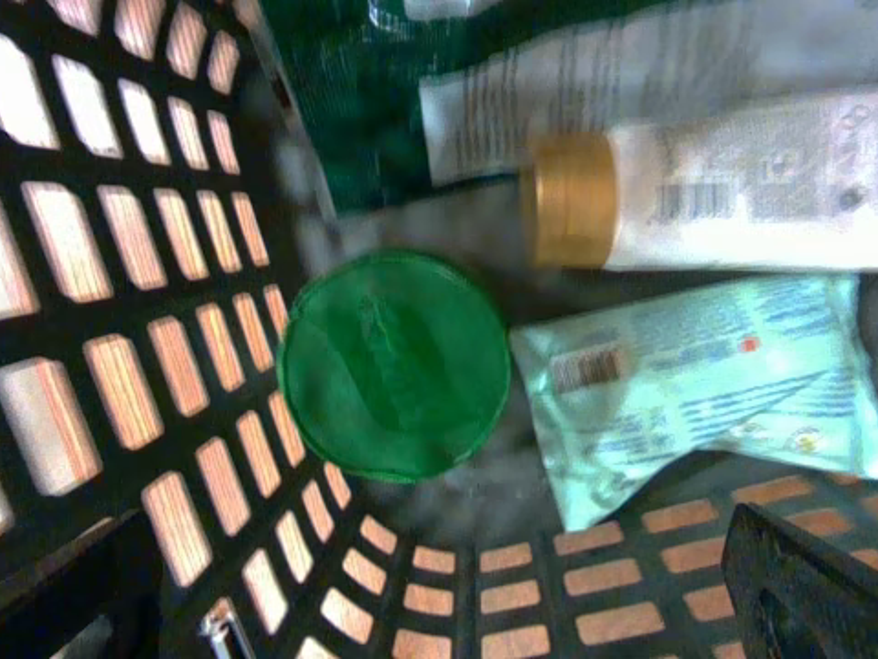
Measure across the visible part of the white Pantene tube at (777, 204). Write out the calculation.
True size ~ 5.7 cm
Opposite edges: (775, 102), (779, 268)
Size in the image = sqrt((779 - 775)**2 + (268 - 102)**2) = 166 px
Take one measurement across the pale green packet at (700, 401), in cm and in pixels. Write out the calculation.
True size ~ 12.3 cm
Opposite edges: (538, 434), (867, 369)
Size in the image = sqrt((867 - 538)**2 + (434 - 369)**2) = 335 px
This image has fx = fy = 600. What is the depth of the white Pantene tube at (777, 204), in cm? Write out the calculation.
Depth = focal length * true size / size in the image = 600 * 5.7 / 166 = 20.6 cm
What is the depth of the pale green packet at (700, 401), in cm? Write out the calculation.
Depth = focal length * true size / size in the image = 600 * 12.3 / 335 = 22.0 cm
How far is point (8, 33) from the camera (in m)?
0.129
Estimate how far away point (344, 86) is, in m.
0.189
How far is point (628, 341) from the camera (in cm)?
22.6
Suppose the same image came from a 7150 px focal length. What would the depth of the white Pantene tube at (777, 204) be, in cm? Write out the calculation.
Depth = focal length * true size / size in the image = 7150 * 5.7 / 166 = 245.5 cm
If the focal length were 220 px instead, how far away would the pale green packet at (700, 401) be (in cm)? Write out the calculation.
Depth = focal length * true size / size in the image = 220 * 12.3 / 335 = 8.1 cm
